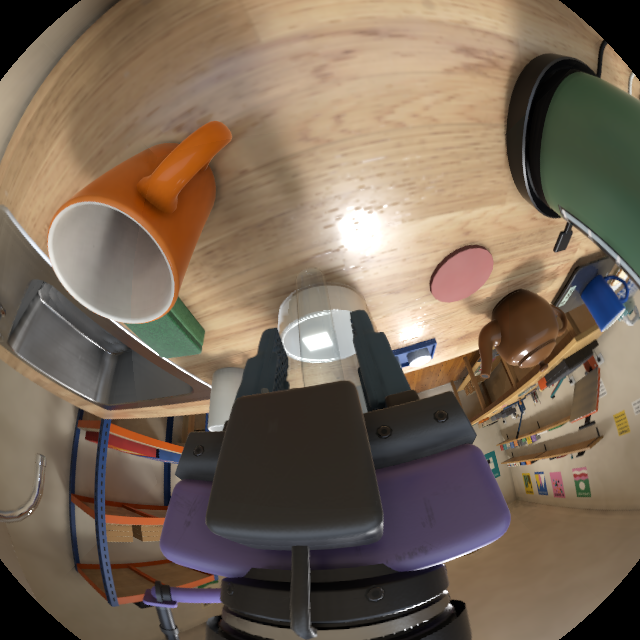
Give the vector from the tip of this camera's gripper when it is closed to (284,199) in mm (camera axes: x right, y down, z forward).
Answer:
(-25, -101, 5)

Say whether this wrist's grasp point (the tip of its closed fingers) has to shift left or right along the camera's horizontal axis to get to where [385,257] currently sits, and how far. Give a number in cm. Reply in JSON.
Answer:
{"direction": "right", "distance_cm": 6.5}

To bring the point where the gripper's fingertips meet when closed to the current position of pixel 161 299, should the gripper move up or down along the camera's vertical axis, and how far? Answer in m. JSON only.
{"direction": "up", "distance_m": 0.023}

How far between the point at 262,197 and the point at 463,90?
0.175 meters

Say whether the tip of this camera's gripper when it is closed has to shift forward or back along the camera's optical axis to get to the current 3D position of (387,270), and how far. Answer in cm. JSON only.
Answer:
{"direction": "forward", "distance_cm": 7.6}

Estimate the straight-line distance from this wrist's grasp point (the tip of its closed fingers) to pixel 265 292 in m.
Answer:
0.105

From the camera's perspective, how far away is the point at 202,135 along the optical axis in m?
0.065

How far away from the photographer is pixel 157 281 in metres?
0.125

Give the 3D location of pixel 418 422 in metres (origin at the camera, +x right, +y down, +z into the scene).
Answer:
(0.029, 0.030, 0.062)

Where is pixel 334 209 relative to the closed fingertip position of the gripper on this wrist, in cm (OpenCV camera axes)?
(1.3, -9.8, 1.7)

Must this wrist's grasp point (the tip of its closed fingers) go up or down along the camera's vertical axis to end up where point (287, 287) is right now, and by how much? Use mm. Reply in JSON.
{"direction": "up", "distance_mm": 44}

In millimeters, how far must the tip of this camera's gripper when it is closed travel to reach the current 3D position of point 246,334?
162

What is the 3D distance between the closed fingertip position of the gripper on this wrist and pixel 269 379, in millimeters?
55

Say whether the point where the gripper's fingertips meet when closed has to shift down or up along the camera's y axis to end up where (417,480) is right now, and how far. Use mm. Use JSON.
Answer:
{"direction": "down", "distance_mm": 28}

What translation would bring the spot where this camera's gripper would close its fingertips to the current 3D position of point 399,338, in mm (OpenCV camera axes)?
(121, 16, 189)

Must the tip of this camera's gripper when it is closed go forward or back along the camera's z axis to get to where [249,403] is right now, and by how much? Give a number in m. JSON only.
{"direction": "back", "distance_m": 0.104}

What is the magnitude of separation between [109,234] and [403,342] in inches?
14.92

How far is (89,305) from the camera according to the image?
9.2 cm

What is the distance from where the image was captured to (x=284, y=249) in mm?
200

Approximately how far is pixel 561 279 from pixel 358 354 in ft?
1.522
